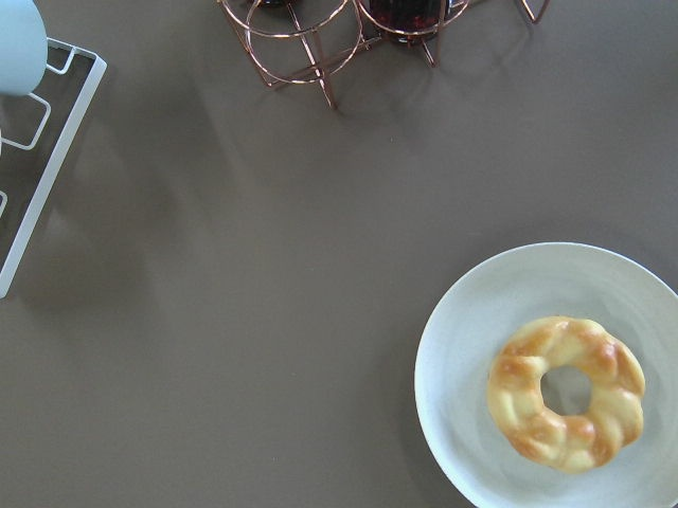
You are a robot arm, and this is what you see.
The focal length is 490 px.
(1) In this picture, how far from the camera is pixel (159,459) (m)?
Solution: 0.378 metres
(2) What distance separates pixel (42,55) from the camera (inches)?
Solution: 14.1 inches
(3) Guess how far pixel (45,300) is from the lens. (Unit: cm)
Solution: 40.9 centimetres
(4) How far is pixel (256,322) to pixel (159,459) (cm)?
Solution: 12.8 centimetres
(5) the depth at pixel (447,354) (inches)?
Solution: 13.8 inches
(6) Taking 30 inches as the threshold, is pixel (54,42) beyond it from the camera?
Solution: nope
